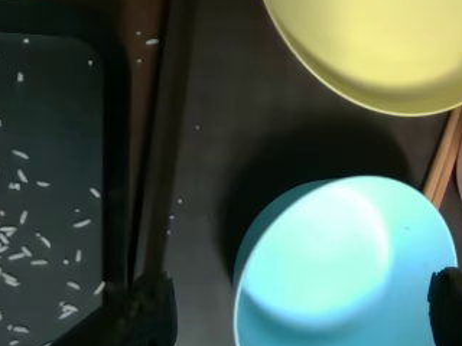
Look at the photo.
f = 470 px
Right now, the light blue bowl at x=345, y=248 is 7.1 in from the gripper tips.
The gap between the jaw tips and the tray at x=256, y=133 is about 6.1 in.
